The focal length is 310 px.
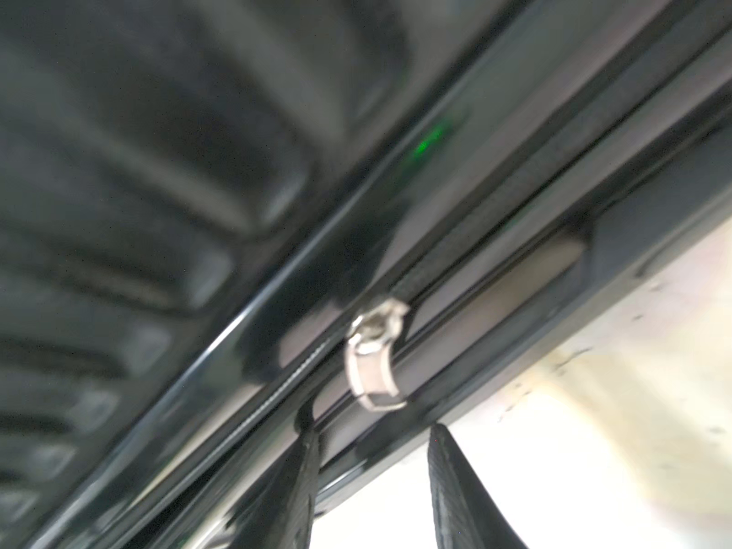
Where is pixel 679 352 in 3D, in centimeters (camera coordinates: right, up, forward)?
(12.4, -2.9, 12.1)

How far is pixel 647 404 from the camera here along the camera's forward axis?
0.122 metres

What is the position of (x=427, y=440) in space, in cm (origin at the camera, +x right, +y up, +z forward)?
(2.0, -5.0, 9.9)

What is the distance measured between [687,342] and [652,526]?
6.5 centimetres

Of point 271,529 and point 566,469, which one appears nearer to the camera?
point 271,529

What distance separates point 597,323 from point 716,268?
46 mm

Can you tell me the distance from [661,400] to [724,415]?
0.016 meters

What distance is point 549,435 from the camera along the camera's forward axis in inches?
5.43

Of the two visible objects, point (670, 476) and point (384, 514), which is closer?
point (670, 476)

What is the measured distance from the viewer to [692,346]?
0.119 metres

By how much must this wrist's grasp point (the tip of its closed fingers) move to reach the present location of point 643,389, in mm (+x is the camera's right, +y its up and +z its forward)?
(111, 6, 28)

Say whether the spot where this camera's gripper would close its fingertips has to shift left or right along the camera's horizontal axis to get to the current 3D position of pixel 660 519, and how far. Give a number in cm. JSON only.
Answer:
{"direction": "right", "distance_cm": 10.5}

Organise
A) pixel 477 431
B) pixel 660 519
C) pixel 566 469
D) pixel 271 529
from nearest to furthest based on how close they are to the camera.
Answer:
pixel 271 529
pixel 660 519
pixel 566 469
pixel 477 431

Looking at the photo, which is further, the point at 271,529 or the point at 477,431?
the point at 477,431

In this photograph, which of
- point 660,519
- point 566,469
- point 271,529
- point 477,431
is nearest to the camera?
point 271,529

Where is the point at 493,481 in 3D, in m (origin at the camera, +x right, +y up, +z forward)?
(0.060, -0.091, 0.145)

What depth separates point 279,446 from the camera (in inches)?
3.84

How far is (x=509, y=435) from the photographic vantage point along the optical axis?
148mm

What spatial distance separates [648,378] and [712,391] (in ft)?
0.057

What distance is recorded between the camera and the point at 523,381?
0.495 ft

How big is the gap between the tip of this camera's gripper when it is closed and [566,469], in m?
0.095

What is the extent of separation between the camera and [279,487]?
0.071 metres

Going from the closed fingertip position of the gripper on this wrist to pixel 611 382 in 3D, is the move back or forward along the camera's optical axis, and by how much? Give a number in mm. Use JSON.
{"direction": "forward", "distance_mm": 35}

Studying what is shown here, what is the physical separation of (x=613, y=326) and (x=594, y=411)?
0.036 meters

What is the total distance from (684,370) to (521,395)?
0.061 metres

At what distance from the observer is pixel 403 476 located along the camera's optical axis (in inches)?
6.80

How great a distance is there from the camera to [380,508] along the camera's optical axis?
6.88 inches
